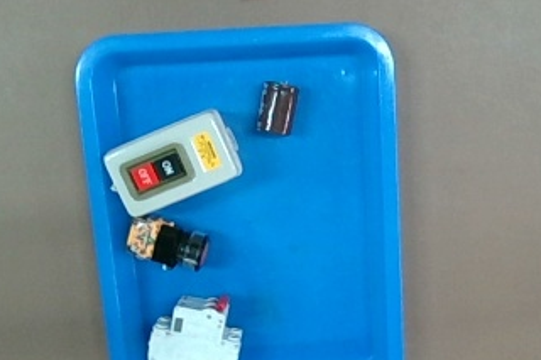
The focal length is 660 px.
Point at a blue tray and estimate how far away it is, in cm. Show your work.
Location: (303, 230)
Endpoints: (93, 226), (398, 208)
Span in the image = √((398 - 93)² + (226 - 208)²) = 306 px
Real span ≈ 26.3 cm
Depth = focal length × real span / span in the image = 660 × 26.3 / 306 = 56.7 cm
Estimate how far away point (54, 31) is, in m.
0.56
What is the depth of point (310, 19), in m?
0.56
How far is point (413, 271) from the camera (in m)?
0.61
